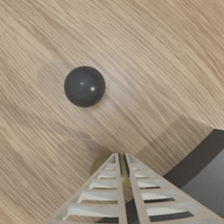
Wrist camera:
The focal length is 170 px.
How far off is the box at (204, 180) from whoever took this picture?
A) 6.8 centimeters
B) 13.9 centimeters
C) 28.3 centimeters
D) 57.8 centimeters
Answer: B
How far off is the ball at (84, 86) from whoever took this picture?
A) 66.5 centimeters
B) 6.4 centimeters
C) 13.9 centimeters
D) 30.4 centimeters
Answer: C
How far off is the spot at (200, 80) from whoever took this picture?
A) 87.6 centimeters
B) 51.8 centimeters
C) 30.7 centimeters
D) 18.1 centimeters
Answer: D
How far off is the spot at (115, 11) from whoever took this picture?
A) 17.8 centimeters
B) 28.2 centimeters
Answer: A
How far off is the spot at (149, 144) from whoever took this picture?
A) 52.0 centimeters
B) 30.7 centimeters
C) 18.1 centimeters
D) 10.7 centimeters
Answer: C
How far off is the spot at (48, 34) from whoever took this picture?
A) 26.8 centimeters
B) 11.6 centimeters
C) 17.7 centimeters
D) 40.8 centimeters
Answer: C
